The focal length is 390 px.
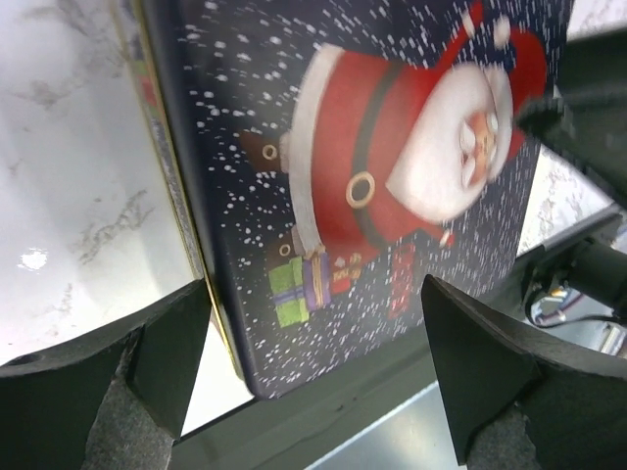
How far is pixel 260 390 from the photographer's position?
153mm

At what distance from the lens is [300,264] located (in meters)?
0.14

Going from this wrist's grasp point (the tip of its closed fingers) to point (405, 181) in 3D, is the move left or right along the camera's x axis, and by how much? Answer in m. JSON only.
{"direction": "right", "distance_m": 0.035}

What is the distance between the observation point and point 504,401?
0.08 metres

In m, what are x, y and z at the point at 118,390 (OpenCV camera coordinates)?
(-0.042, 0.032, 0.080)

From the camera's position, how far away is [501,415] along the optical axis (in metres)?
0.08

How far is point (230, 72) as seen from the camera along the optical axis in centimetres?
9.8

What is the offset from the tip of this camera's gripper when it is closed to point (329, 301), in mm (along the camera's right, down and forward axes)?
(6, 7, 4)

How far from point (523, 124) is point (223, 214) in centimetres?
11.7

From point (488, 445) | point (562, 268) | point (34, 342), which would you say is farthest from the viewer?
point (562, 268)

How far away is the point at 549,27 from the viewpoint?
155 millimetres

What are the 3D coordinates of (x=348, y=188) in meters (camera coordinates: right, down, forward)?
(0.010, -0.017, 0.134)

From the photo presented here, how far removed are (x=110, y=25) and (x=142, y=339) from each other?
4.29 inches

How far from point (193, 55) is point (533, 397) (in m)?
0.10

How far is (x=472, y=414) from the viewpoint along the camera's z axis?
9.9 centimetres

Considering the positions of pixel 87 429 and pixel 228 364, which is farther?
pixel 228 364

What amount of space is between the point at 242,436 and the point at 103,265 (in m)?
0.17

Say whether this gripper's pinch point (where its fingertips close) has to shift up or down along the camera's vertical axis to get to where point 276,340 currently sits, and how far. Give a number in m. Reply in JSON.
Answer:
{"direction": "down", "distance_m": 0.021}

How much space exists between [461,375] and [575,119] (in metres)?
0.10

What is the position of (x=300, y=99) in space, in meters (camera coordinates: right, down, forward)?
(-0.005, -0.039, 0.110)

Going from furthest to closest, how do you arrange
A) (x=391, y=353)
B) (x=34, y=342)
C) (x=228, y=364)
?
(x=391, y=353), (x=228, y=364), (x=34, y=342)

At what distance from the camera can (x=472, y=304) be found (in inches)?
4.31

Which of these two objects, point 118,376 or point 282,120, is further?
point 282,120

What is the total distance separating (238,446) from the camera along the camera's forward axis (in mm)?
271

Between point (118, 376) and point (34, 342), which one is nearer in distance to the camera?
point (118, 376)

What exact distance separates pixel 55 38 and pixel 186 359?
11.3 cm

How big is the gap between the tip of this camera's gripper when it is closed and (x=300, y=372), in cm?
4.2
